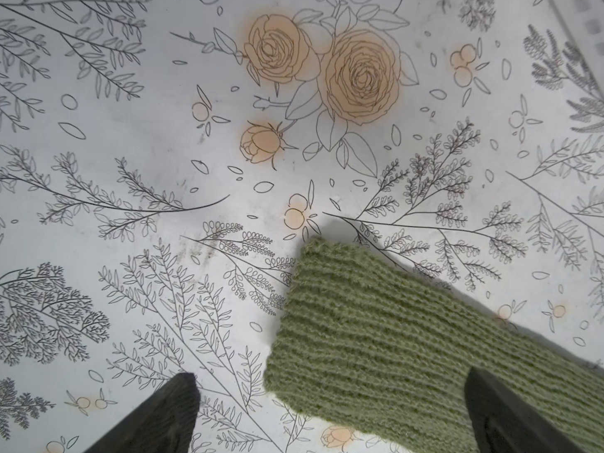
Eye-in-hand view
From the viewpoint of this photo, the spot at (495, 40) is 5.1 in away.
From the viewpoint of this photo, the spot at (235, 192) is 5.7 in away.
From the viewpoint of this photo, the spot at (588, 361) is 6.8 in away.
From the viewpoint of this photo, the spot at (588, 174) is 5.7 in away.
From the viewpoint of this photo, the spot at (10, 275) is 6.0 in away.
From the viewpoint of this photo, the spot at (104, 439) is 2.7 in away.
